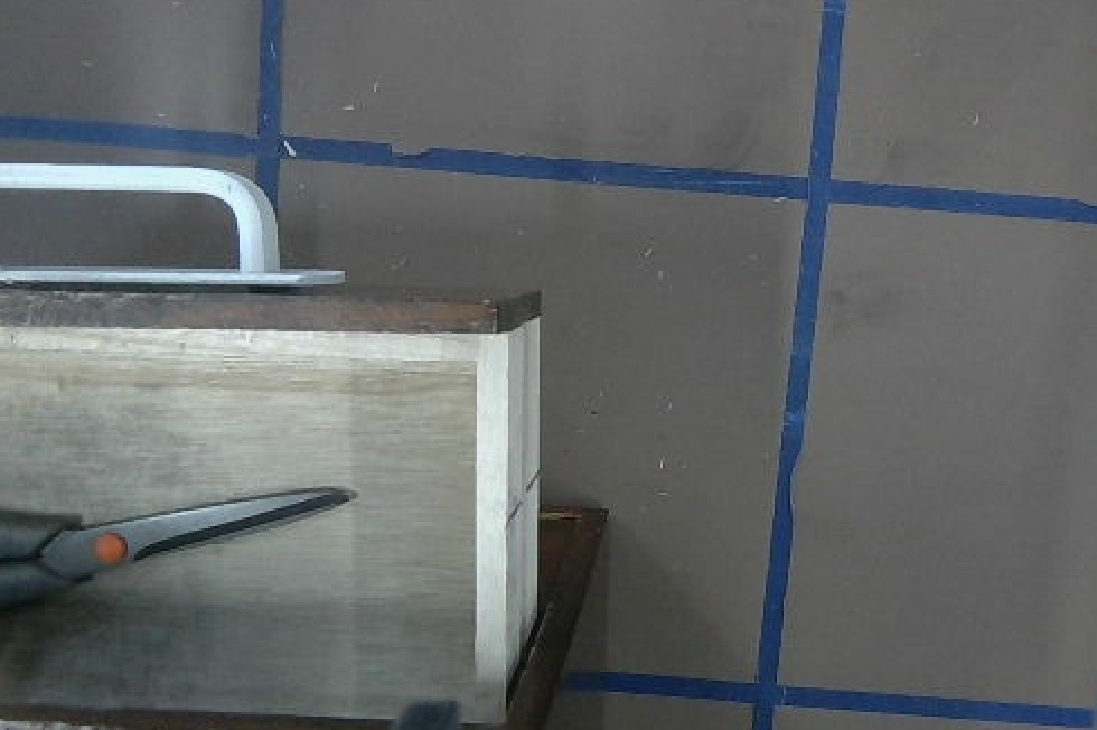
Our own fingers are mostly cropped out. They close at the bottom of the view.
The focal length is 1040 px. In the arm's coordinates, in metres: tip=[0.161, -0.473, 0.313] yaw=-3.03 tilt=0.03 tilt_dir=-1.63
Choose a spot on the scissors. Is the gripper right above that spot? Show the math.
Scissors: pixel (30, 556)
Going straight down, the gripper lands at: (723, 418)
Error right in the image ≈ -0.229 m
Error up in the image ≈ -0.018 m
Image right, in the arm's axes = (cos(yaw), sin(yaw)) = (cos(-3.03), sin(-3.03)) = (-0.994, -0.111)
Image up, in the arm's axes = (-sin(yaw), cos(yaw)) = (0.111, -0.994)
Move = error right × image right + error up × image up = -0.229 × (-0.994, -0.111) + (-0.018) × (0.111, -0.994) = (0.226, 0.043) m
Goal = tip + move = (0.161, -0.473) + (0.226, 0.043) = (0.387, -0.430) m
Distance to move = √(0.226² + 0.043²) = 0.230 m
Lined up (within 0.02 m)? 0.230 ≥ 0.02, so no
